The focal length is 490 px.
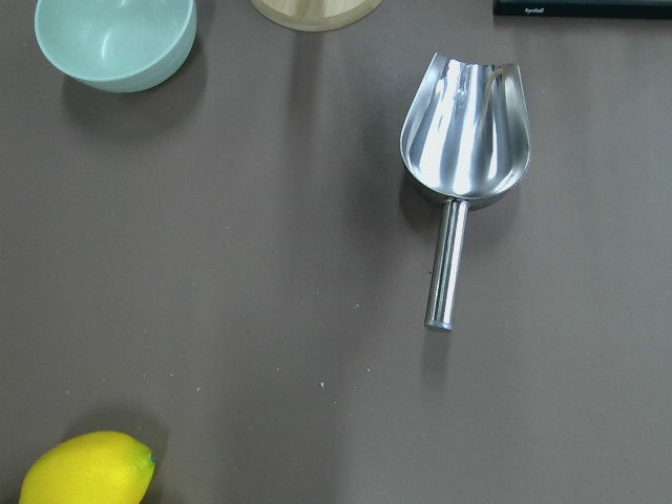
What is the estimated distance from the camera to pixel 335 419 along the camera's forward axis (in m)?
0.366

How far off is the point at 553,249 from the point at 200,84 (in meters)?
0.334

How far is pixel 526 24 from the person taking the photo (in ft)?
1.393

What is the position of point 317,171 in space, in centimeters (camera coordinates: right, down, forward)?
(-1.7, -6.7, 41.0)

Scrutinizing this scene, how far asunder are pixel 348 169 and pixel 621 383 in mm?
265

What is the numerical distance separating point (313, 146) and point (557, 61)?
8.70 inches

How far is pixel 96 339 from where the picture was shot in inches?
15.52

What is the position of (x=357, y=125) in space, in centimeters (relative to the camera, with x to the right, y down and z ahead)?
(1.7, -10.7, 41.6)

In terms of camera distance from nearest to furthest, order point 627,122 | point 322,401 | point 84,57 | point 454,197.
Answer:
point 454,197 < point 322,401 < point 627,122 < point 84,57

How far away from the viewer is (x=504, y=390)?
36.2 centimetres

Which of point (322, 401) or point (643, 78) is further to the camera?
point (643, 78)

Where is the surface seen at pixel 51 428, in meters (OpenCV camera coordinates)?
(-0.225, 0.141, 0.382)

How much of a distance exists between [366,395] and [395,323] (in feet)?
0.191

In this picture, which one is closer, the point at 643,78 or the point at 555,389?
the point at 555,389

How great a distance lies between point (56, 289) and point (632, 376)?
460 mm

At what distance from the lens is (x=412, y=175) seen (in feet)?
1.174

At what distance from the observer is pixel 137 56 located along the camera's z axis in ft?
1.442

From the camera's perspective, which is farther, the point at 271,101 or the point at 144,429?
the point at 271,101

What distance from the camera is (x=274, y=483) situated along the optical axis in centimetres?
36.0

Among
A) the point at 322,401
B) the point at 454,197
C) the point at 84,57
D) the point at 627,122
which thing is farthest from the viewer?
the point at 84,57

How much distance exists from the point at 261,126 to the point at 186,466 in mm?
282

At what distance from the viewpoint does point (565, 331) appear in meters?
0.367

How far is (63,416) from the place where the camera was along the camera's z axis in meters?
0.383
